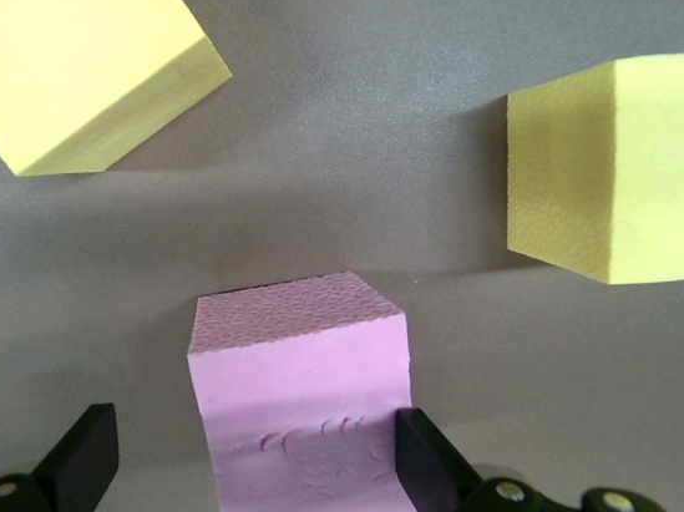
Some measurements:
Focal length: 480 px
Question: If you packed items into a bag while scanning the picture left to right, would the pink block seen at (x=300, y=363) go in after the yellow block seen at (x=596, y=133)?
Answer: no

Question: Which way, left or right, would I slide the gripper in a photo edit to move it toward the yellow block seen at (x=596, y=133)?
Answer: right

